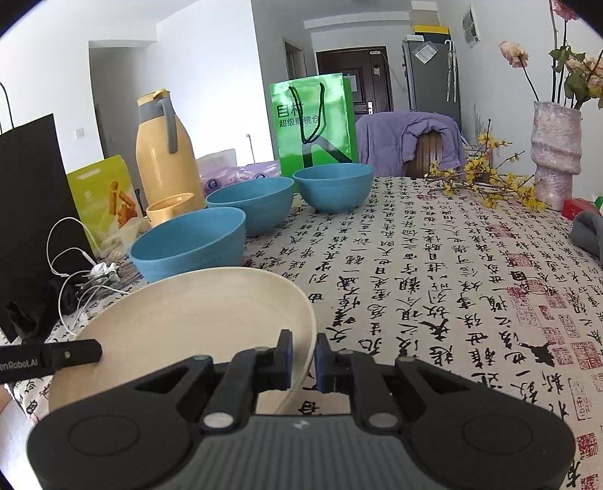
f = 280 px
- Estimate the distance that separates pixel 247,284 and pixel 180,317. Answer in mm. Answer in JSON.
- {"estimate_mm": 62}
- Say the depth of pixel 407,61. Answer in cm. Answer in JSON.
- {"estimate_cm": 213.1}
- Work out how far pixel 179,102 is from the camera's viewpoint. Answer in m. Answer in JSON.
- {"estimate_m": 2.562}
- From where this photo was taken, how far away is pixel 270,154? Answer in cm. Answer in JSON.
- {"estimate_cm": 268.1}
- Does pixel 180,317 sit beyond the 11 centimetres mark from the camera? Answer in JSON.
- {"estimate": true}
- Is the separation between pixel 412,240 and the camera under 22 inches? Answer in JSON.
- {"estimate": true}
